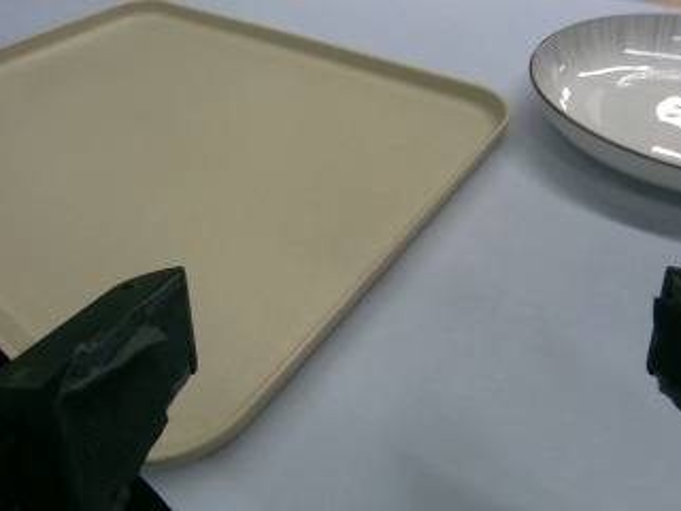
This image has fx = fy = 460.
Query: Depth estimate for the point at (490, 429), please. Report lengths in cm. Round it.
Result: 15 centimeters
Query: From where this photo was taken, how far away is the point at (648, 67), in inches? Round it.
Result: 11 inches
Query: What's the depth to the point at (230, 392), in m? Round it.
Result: 0.17 meters
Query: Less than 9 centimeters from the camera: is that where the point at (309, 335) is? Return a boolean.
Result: False
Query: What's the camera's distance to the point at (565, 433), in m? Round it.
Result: 0.15 meters
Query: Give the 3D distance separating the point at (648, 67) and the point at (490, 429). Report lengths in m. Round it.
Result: 0.27 meters
